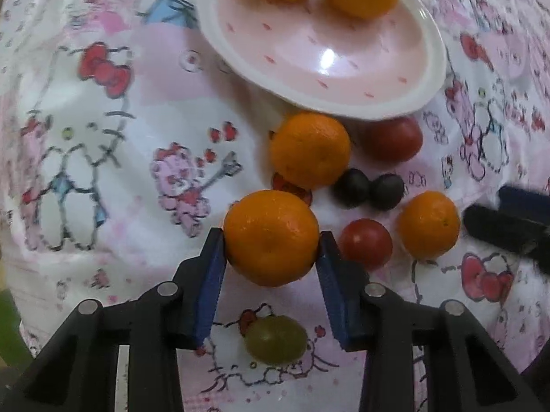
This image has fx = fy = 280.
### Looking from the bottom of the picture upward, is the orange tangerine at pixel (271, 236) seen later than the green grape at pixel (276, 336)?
yes

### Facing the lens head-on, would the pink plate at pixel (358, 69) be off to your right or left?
left

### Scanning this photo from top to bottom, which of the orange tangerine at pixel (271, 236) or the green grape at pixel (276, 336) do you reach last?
the green grape

